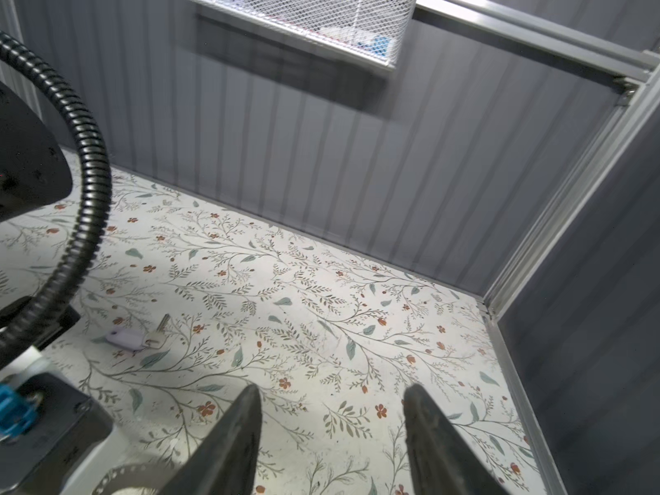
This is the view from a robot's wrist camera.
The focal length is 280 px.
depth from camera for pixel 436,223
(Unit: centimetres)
around 60.8 cm
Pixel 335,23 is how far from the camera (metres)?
around 0.389 m
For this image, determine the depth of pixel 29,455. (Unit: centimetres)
around 9.9 cm
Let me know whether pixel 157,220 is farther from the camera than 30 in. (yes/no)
no
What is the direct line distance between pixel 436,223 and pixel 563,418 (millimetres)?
around 368 mm
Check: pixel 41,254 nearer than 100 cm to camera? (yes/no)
yes
